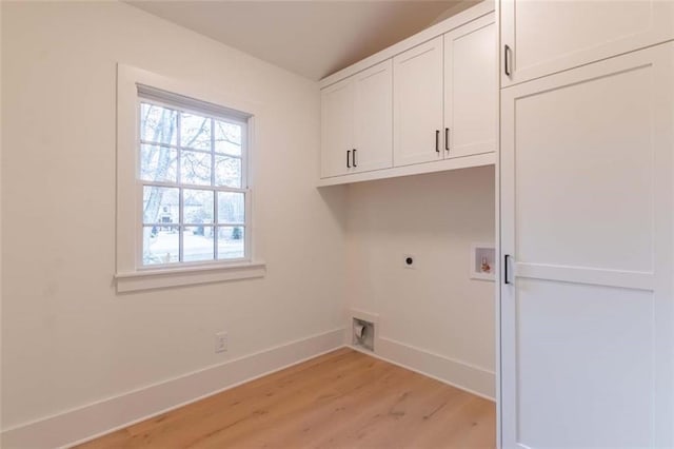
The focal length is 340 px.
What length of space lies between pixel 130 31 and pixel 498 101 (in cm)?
209

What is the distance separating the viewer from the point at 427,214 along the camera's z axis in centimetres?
269

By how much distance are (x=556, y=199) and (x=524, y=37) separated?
2.45 ft

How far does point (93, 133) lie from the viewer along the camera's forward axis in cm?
186

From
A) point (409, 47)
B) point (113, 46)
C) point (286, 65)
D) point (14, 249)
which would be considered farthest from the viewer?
point (286, 65)

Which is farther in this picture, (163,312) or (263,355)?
(263,355)

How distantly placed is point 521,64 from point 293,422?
223 centimetres

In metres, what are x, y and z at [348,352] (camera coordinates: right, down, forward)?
(0.10, 1.16, 3.07)

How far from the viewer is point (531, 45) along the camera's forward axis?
59.2 inches

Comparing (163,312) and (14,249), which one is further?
(163,312)

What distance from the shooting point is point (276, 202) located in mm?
2725

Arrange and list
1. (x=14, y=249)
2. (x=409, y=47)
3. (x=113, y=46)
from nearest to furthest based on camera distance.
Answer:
(x=14, y=249) → (x=113, y=46) → (x=409, y=47)

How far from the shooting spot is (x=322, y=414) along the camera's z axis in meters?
2.07

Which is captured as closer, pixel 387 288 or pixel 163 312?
pixel 163 312

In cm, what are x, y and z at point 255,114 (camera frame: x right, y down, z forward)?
(-62, -84, 257)

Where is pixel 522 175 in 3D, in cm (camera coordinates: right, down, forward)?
(84, -22, 153)

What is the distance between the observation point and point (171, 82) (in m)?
2.13

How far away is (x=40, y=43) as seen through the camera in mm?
1702

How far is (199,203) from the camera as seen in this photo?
92.8 inches

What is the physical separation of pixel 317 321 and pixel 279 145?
1.56m

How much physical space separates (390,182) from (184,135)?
1.65 metres

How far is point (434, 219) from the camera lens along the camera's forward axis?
8.66 ft

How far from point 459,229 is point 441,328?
769mm
